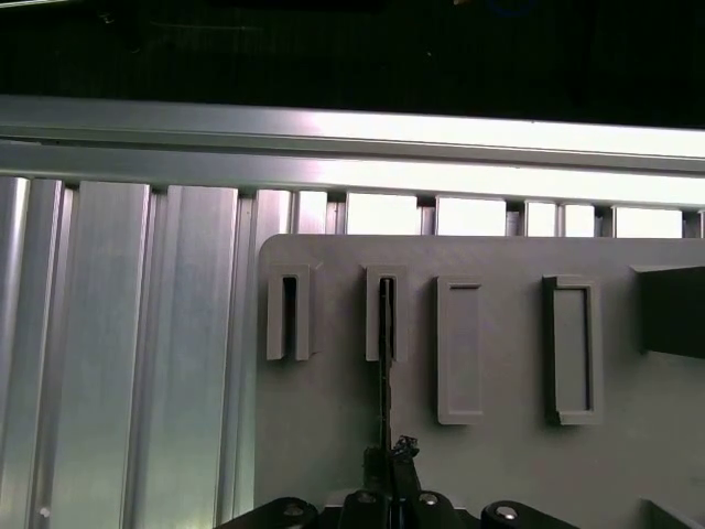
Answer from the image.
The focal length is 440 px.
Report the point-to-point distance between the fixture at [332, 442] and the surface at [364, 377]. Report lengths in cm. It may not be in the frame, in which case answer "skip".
3.0 cm.
